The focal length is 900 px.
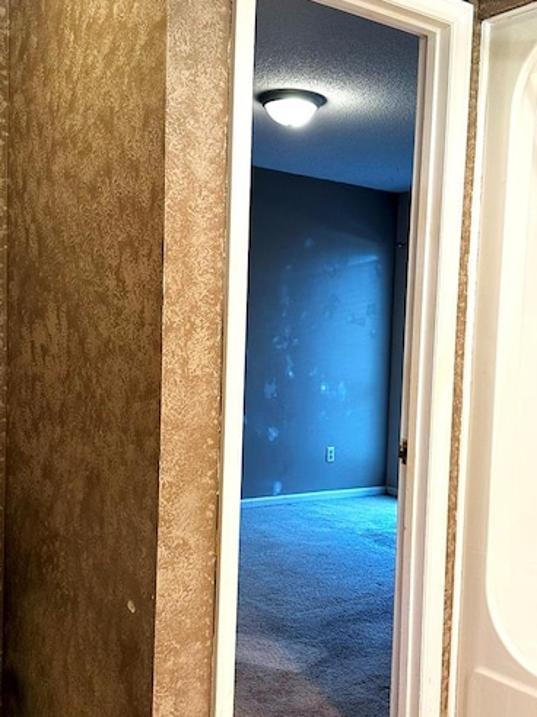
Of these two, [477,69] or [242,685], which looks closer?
[477,69]

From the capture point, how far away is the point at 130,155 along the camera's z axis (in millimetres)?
1977

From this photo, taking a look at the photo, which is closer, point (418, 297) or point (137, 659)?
point (137, 659)

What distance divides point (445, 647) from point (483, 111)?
1.44m

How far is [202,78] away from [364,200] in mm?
5308

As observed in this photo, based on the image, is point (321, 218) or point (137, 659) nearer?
point (137, 659)

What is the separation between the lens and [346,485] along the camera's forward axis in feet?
23.2

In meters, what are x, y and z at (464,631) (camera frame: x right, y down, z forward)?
(0.54, 0.75, 2.40)

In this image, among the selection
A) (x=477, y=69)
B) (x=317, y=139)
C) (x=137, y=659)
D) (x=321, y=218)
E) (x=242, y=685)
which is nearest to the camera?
(x=137, y=659)

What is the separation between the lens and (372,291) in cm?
714

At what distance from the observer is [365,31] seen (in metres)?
3.66

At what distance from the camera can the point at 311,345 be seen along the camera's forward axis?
6.77 m

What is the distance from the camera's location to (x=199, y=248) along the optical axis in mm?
1911

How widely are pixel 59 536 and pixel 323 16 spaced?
7.43 ft

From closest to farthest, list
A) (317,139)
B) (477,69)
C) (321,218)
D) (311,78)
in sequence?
(477,69) < (311,78) < (317,139) < (321,218)

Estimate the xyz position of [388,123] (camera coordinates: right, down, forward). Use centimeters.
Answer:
(68, -132, 513)

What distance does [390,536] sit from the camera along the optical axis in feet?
18.2

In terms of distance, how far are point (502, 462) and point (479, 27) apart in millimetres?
1146

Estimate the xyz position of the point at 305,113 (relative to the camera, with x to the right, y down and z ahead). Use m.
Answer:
(0.19, -1.24, 4.62)

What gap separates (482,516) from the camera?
7.76 feet

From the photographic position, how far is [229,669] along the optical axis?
2.00m

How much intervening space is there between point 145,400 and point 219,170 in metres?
0.52

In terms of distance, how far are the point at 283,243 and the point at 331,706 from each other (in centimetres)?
417
